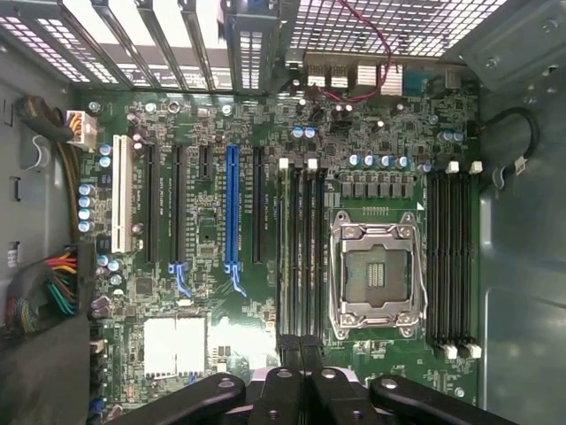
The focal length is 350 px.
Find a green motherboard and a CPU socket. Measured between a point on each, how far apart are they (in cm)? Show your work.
Green motherboard: at (204, 230), depth ≈ 27.3 cm
CPU socket: at (373, 266), depth ≈ 28.3 cm
Difference across the image ≈ 13.8 cm
Depth difference = 28.3 - 27.3 = 1.0 cm
Straight-line distance = √(difference across the image² + depth difference²) = √(13.8² + 1.0²) = 13.8 cm
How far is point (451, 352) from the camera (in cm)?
27.2
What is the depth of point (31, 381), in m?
0.180
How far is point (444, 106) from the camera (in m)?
0.294
